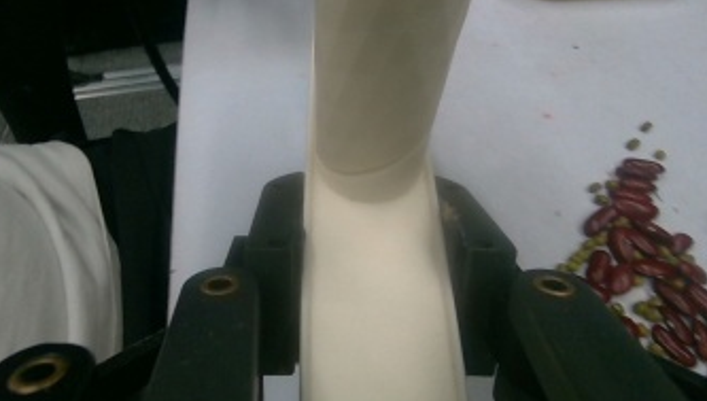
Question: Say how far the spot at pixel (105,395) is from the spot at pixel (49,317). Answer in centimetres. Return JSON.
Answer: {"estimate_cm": 14.6}

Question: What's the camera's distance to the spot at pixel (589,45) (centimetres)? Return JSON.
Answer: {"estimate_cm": 26.7}

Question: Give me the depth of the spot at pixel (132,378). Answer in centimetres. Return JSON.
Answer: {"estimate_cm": 6.5}

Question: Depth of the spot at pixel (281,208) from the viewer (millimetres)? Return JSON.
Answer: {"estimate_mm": 91}

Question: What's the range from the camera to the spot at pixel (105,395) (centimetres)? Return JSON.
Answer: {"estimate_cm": 6.0}

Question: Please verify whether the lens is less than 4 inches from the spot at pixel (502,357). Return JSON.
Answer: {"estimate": true}

